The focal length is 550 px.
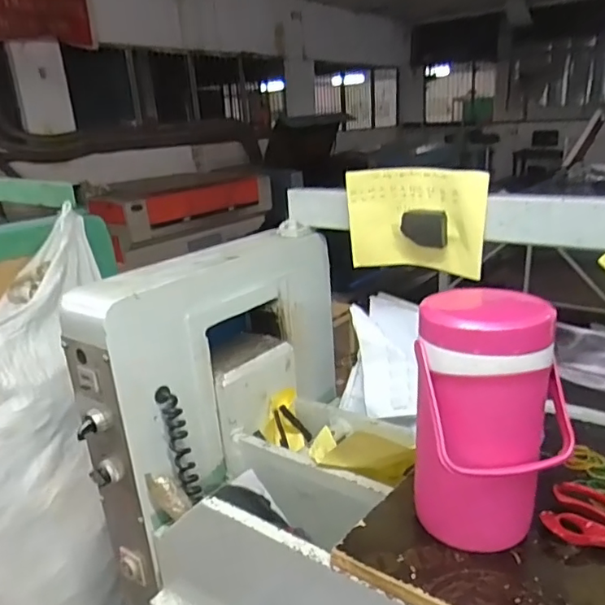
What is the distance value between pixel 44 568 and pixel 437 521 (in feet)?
2.743

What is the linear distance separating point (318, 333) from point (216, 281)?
301 mm

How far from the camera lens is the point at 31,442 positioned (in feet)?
3.302

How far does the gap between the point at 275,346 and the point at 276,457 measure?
18.8 centimetres

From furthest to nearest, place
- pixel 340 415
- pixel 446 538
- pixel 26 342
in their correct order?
pixel 26 342 → pixel 340 415 → pixel 446 538

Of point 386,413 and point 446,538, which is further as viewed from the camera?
point 386,413

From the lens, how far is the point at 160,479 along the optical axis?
2.374 ft

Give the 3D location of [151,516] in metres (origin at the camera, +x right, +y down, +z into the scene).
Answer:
(-0.205, 0.292, 0.746)

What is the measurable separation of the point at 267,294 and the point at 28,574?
68.9 centimetres

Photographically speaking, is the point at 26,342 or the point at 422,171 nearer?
the point at 422,171

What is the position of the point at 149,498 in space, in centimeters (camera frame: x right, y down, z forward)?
(-20.5, 26.2, 73.4)

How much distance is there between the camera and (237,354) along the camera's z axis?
0.871 m

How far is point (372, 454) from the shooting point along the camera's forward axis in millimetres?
714

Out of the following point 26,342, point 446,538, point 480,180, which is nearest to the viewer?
point 446,538

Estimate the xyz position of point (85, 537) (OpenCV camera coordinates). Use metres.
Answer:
(-0.425, 0.461, 1.078)

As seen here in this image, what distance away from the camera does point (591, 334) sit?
1960 mm

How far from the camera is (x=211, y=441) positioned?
816 mm

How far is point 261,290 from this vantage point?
0.877 meters

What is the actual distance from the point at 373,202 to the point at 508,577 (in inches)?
21.74

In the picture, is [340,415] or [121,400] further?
[340,415]

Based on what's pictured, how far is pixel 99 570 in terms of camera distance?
1094 mm

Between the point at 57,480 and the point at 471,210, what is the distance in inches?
34.82

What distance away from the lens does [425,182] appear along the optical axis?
0.813 meters
